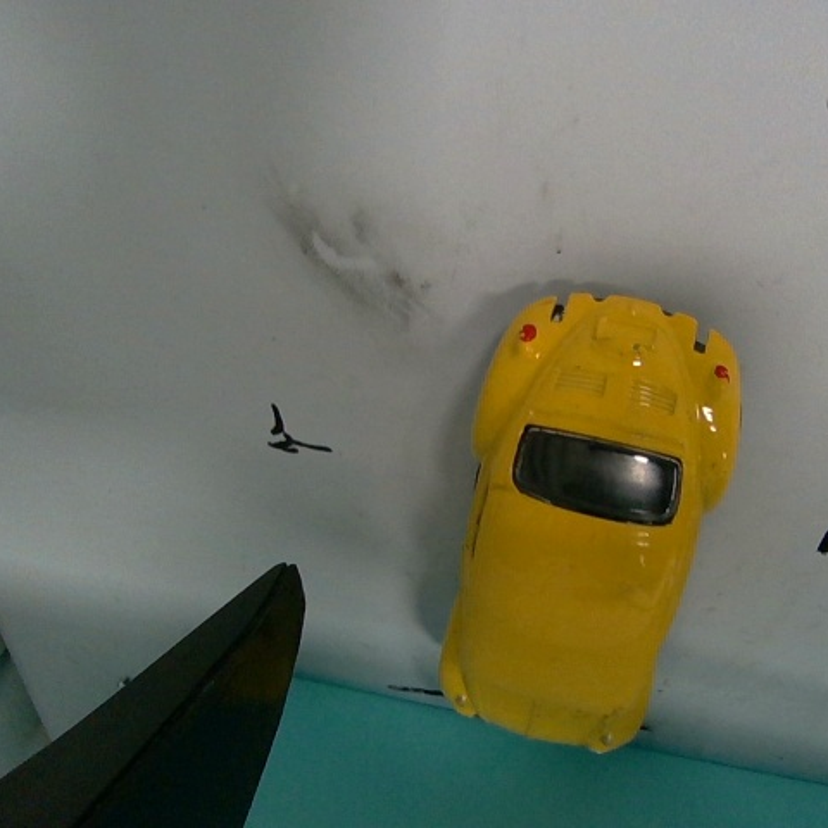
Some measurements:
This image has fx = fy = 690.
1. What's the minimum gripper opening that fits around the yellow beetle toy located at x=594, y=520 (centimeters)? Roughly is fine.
4
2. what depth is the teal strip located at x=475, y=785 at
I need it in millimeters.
168
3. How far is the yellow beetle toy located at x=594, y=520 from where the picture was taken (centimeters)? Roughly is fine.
11
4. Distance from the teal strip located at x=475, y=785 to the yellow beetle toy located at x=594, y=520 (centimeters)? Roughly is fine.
10
